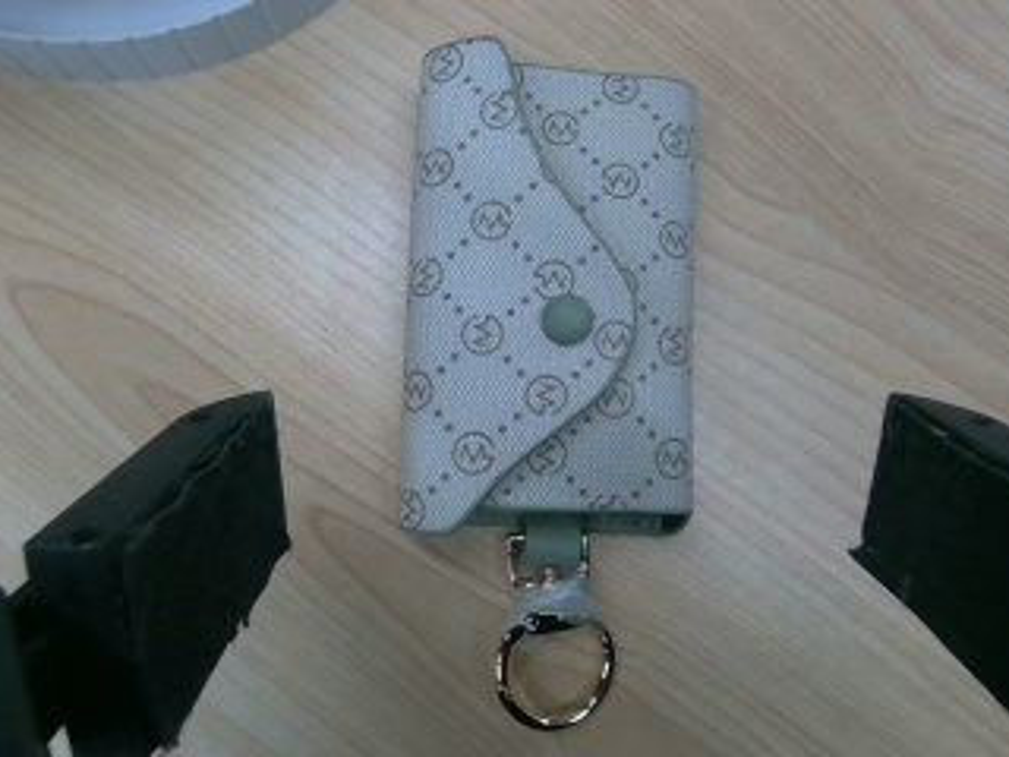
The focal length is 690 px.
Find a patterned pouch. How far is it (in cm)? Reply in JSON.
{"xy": [550, 304], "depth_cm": 14.1}
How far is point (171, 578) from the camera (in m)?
0.066
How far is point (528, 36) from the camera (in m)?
0.176
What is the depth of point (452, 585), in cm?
15.9
